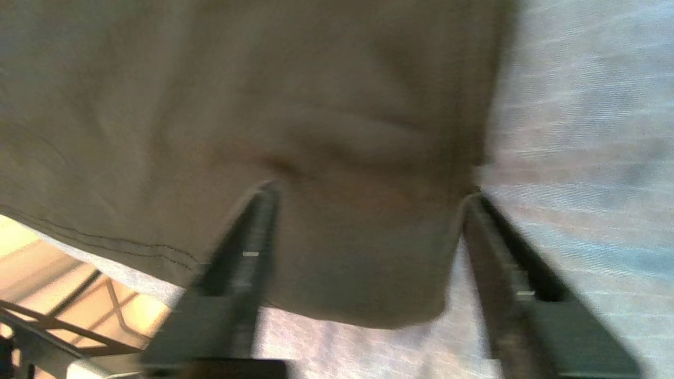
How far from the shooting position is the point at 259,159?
0.414ft

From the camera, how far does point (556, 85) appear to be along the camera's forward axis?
0.282 ft

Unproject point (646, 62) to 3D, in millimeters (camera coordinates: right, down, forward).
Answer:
(71, -30, 77)

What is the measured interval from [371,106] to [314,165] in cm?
3.0

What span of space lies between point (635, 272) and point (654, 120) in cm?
4.4

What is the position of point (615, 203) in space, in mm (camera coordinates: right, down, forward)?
(77, 3, 92)

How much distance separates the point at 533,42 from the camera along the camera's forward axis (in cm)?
8.4

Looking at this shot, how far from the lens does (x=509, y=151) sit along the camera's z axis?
9.8cm

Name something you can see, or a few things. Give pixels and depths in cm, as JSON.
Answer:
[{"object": "sheet", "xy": [579, 131], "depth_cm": 8.9}]

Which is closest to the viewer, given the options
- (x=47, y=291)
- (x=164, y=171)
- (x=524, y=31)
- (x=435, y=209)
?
(x=524, y=31)

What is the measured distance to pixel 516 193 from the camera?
102mm

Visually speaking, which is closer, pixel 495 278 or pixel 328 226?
pixel 495 278

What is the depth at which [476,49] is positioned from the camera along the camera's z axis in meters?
0.090

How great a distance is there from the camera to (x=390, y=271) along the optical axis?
127 millimetres

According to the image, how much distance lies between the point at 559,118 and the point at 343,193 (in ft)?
0.225

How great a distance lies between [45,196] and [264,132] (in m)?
0.160

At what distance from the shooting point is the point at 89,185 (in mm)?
177

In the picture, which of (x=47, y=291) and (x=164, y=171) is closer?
(x=164, y=171)
